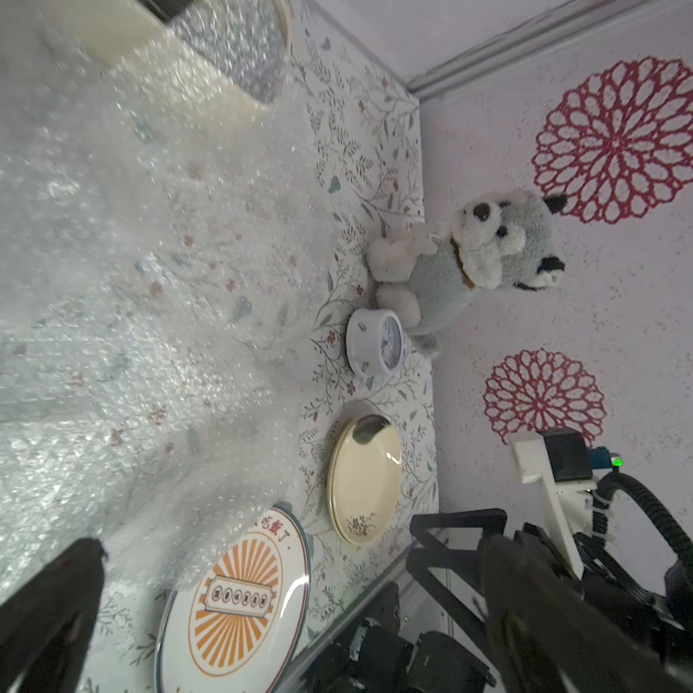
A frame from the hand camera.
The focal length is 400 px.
To line up with the plate @ (232, 627), the gripper must shift left.
For pointing at the plate @ (232, 627), the required shift in the wrist image is down.
Measured from the fingertips, the white alarm clock @ (376, 339) is 0.410m away.
Measured from the camera, the bubble wrap @ (58, 393) is 0.259m away.
Along where the gripper points, the separation between its tips and the plate @ (232, 627) is 0.144m.
The arm's lateral step to align the jaws with the bubble wrap @ (58, 393) is 0.158m left.
